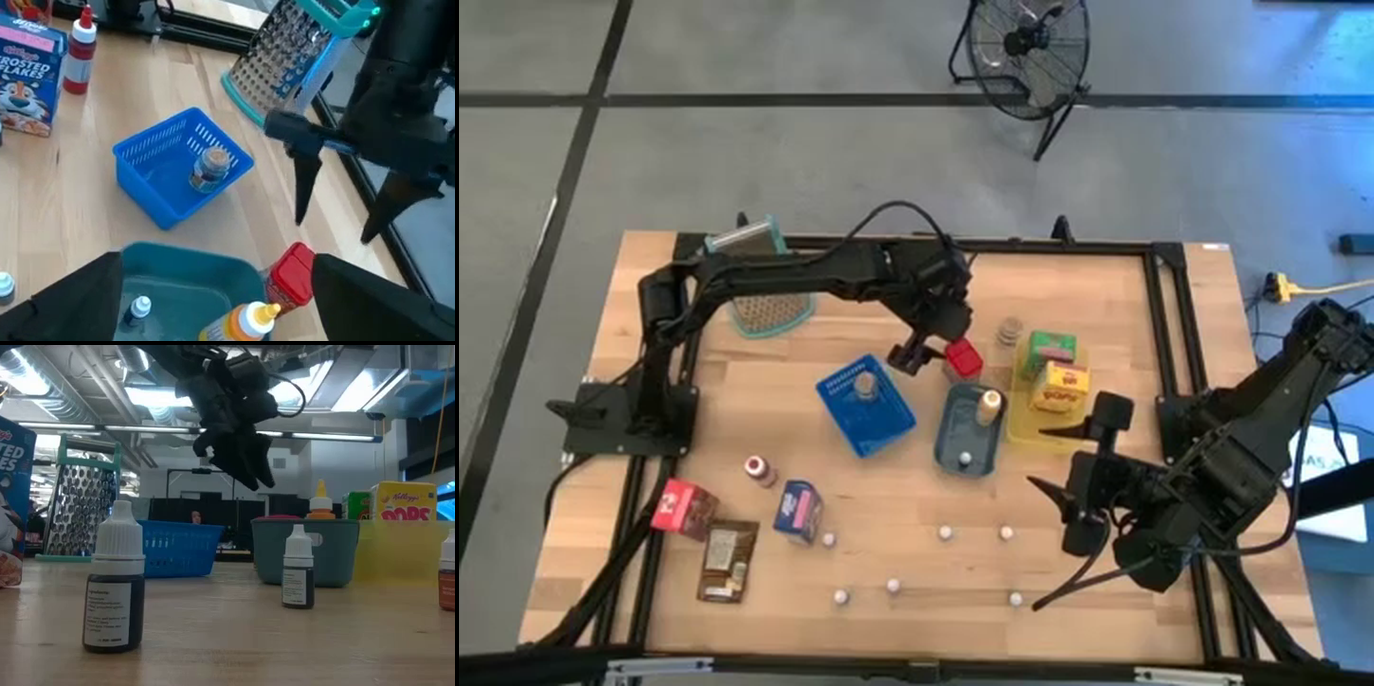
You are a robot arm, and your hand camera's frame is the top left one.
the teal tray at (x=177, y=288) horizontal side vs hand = Left.
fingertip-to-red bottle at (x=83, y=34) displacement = 135 mm to the left; 92 mm up; 397 mm forward.
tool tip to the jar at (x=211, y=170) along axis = 353 mm.
